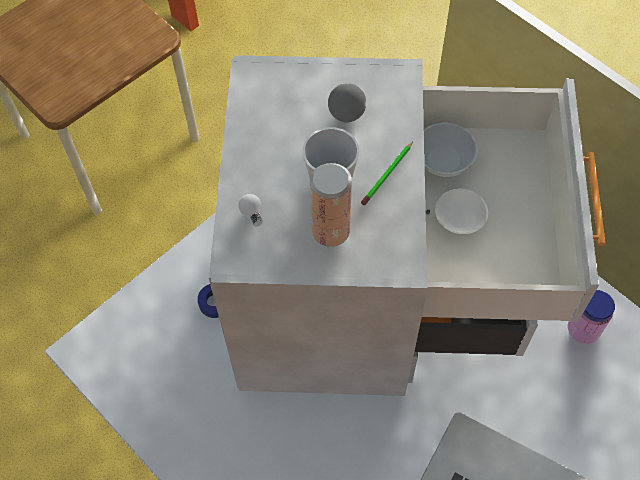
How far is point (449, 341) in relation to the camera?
144.2cm

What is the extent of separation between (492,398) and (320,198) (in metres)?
0.633

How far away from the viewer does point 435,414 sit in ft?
5.224

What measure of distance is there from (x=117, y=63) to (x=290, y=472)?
133.3 cm

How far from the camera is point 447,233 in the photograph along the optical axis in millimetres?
1428

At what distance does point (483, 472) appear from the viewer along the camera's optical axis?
1.531m

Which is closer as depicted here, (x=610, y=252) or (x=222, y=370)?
(x=222, y=370)

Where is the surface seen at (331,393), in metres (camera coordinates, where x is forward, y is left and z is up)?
(1.612, -0.020, -0.269)

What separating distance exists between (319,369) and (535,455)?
0.393 meters

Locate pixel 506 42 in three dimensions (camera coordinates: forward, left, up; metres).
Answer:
(1.925, -0.390, 0.413)

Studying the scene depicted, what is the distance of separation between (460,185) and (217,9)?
1.899 m

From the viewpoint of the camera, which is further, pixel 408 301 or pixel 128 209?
pixel 128 209

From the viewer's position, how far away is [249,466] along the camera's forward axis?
5.093 feet

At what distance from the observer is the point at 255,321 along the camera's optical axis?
134.9 centimetres

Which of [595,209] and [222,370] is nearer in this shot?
[595,209]

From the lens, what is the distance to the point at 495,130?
59.89 inches

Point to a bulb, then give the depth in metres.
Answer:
(251,208), 1.264 metres

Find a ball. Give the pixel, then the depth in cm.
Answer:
[347, 102], 131.9 cm

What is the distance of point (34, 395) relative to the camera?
2481mm
